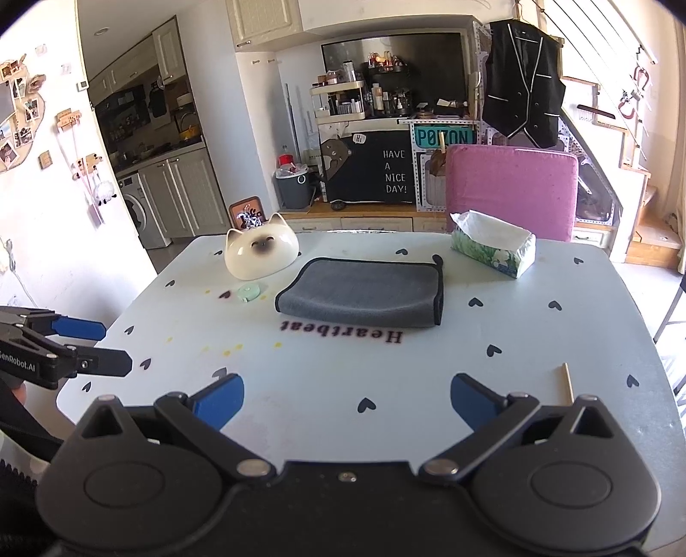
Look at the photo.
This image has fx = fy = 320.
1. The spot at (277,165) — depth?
2194 mm.
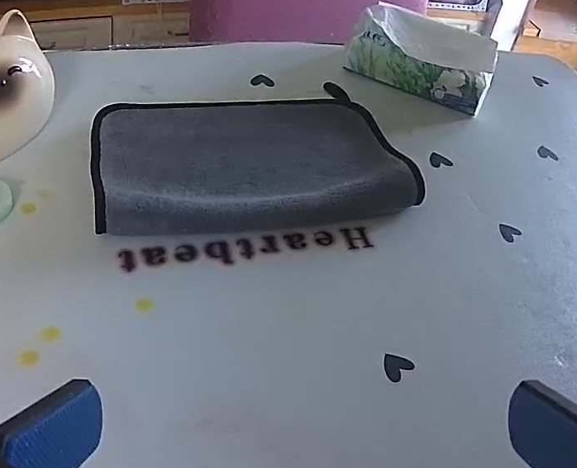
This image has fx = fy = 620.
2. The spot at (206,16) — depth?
1691 mm.
